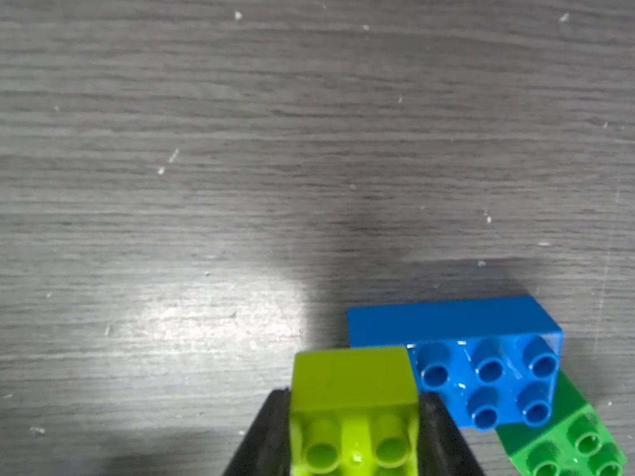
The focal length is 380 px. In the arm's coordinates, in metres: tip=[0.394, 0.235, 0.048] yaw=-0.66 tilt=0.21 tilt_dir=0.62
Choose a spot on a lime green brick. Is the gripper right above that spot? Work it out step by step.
Lime green brick: pixel (356, 461)
Going straight down, the gripper lands at: (369, 409)
Error right in the image ≈ -0.003 m
Error up in the image ≈ -0.005 m
Image right, in the arm's axes = (cos(yaw), sin(yaw)) = (cos(-0.66), sin(-0.66)) = (0.790, -0.613)
Image up, in the arm's axes = (-sin(yaw), cos(yaw)) = (0.613, 0.790)
Move = error right * image right + error up * image up = -0.003 * (0.790, -0.613) + (-0.005) * (0.613, 0.790) = (-0.005, -0.002) m
New position = tip + move = (0.394, 0.235) + (-0.005, -0.002) = (0.389, 0.233) m
Length of the move = sqrt((-0.005)^2 + (-0.002)^2) = 0.005 m
Lined up (within 0.02 m)? 0.005 < 0.02, so yes
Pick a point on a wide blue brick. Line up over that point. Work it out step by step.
Wide blue brick: pixel (451, 322)
Going straight down, the gripper lands at: (369, 409)
Error right in the image ≈ 0.026 m
Error up in the image ≈ 0.009 m
Image right, in the arm's axes = (cos(yaw), sin(yaw)) = (cos(-0.66), sin(-0.66)) = (0.790, -0.613)
Image up, in the arm's axes = (-sin(yaw), cos(yaw)) = (0.613, 0.790)
Move = error right * image right + error up * image up = 0.026 * (0.790, -0.613) + 0.009 * (0.613, 0.790) = (0.026, -0.009) m
New position = tip + move = (0.394, 0.235) + (0.026, -0.009) = (0.420, 0.226) m
Length of the move = sqrt(0.026^2 + (-0.009)^2) = 0.028 m
Already lined up (within 0.02 m)? 0.028 >= 0.02, so no
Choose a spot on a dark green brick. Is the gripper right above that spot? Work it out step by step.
Dark green brick: pixel (568, 461)
Going straight down, the gripper lands at: (369, 409)
Error right in the image ≈ 0.068 m
Error up in the image ≈ -0.039 m
Image right, in the arm's axes = (cos(yaw), sin(yaw)) = (cos(-0.66), sin(-0.66)) = (0.790, -0.613)
Image up, in the arm's axes = (-sin(yaw), cos(yaw)) = (0.613, 0.790)
Move = error right * image right + error up * image up = 0.068 * (0.790, -0.613) + (-0.039) * (0.613, 0.790) = (0.030, -0.072) m
New position = tip + move = (0.394, 0.235) + (0.030, -0.072) = (0.424, 0.163) m
Length of the move = sqrt(0.030^2 + (-0.072)^2) = 0.078 m
Lined up (within 0.02 m)? 0.078 >= 0.02, so no
